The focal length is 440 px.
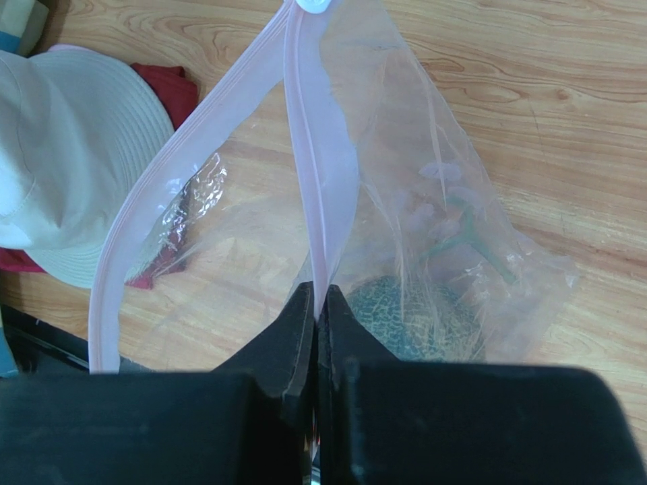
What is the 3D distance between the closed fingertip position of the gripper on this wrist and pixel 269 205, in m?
0.31

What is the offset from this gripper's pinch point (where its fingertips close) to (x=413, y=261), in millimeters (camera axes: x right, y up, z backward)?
(85, 0, -249)

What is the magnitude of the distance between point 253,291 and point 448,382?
429 millimetres

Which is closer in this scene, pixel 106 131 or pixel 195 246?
pixel 106 131

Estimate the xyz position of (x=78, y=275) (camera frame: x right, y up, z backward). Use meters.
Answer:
(-0.268, -0.036, -0.468)

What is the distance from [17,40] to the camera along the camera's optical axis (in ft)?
1.54

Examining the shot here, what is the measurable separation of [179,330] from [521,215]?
366mm

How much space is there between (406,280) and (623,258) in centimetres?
17.2

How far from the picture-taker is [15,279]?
553 mm

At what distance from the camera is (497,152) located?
0.37m

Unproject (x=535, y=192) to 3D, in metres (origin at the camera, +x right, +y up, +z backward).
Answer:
(0.176, 0.042, -0.362)

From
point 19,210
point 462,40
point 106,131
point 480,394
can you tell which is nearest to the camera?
point 480,394

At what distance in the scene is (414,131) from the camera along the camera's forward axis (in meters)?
0.41

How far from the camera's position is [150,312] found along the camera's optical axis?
1.609ft

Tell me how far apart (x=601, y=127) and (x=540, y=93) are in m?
0.05

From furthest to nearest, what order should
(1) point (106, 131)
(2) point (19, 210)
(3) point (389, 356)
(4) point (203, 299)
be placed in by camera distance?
(4) point (203, 299) > (1) point (106, 131) > (2) point (19, 210) > (3) point (389, 356)

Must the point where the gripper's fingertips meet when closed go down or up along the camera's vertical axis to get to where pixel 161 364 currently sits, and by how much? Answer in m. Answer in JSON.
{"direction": "down", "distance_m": 0.122}

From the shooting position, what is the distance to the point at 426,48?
37.9cm

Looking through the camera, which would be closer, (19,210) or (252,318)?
(19,210)

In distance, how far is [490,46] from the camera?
363 millimetres

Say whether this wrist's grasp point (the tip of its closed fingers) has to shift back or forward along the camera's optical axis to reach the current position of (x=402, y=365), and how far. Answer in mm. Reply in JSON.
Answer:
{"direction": "back", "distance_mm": 115}

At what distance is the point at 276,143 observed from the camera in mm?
433

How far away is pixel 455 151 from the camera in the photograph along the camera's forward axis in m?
0.39

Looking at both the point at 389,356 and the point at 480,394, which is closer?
the point at 480,394

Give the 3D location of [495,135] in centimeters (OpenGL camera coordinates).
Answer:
(14.5, 9.0, -36.8)

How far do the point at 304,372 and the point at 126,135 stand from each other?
406mm

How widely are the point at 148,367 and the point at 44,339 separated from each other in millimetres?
166
